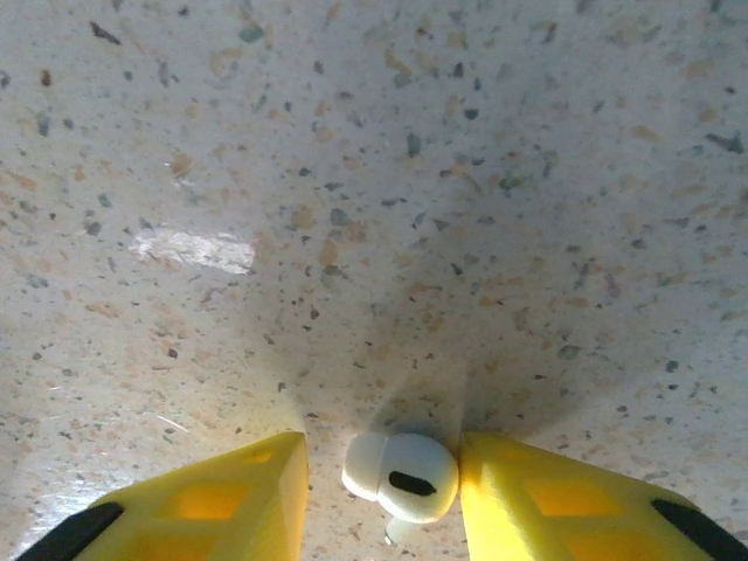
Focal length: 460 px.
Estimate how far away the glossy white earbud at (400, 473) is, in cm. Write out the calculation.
Physical size ≈ 2.0 cm
Opposite edges: (369, 434), (436, 519)
Apparent size = sqrt((436 - 369)^2 + (519 - 434)^2) = 108 px
Depth = focal length * physical size / apparent size = 460 * 2.0 / 108 = 8.5 cm
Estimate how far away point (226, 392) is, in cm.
9.2
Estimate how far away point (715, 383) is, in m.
0.079
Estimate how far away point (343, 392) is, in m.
0.088
